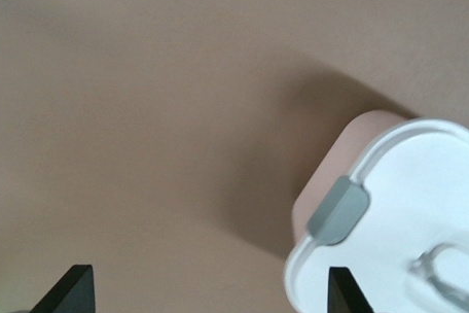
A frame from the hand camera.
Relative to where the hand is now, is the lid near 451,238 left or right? Right.
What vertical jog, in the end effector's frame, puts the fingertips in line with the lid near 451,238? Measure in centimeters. 5.0 centimetres down.
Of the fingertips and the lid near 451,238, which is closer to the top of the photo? The lid near 451,238.
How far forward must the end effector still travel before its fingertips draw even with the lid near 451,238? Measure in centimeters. 20.2 centimetres.
